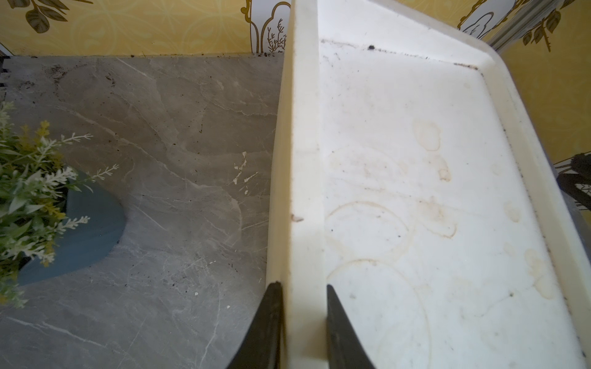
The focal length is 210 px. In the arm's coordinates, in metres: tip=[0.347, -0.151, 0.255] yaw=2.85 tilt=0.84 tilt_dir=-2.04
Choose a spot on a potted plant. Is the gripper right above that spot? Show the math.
Potted plant: pixel (56, 208)
Going straight down, the gripper lands at: (297, 295)
Error right in the picture ≈ -0.198 m
Error up in the picture ≈ 0.057 m
Picture right, in the arm's axes = (cos(yaw), sin(yaw)) = (cos(2.85), sin(2.85)) = (-0.958, 0.287)
Picture up, in the arm's axes = (-sin(yaw), cos(yaw)) = (-0.287, -0.958)
Move = error right × picture right + error up × picture up = -0.198 × (-0.958, 0.287) + 0.057 × (-0.287, -0.958) = (0.173, -0.111) m
Target = tip + move = (0.347, -0.151) + (0.173, -0.111) = (0.520, -0.262) m
Length of the move = √(0.173² + (-0.111)²) = 0.206 m
Lined up (within 0.02 m)? 0.206 ≥ 0.02, so no
